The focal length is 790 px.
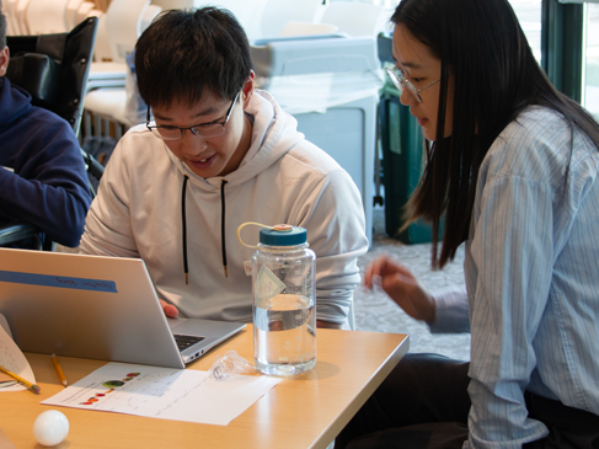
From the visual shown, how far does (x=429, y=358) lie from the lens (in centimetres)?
136

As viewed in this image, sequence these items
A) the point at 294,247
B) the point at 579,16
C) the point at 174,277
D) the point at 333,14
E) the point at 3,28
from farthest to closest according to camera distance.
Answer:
1. the point at 333,14
2. the point at 579,16
3. the point at 3,28
4. the point at 174,277
5. the point at 294,247

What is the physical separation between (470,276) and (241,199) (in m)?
0.48

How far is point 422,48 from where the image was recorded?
1137 millimetres

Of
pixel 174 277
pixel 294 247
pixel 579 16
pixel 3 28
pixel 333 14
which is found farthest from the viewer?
pixel 333 14

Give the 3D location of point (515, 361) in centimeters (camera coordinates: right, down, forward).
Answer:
(28, 18, 105)

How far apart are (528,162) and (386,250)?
251cm

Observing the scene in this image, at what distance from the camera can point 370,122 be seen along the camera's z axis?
342 cm

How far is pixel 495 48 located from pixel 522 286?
0.33 metres

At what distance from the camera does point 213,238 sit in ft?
4.86

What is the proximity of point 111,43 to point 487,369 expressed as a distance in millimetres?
4439

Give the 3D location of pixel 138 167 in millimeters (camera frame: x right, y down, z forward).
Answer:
(-315, -111, 1521)

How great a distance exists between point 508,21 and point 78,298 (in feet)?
2.32

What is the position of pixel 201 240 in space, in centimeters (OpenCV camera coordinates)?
(-19, 3, 149)

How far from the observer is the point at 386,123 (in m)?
3.65

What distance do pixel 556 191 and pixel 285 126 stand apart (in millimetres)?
571

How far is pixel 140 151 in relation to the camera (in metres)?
1.53

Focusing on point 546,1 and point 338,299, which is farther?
point 546,1

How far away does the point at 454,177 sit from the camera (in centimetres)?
119

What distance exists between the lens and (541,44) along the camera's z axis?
11.6ft

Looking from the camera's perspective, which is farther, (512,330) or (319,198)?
(319,198)

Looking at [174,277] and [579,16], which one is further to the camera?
[579,16]

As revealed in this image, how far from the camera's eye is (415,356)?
138cm
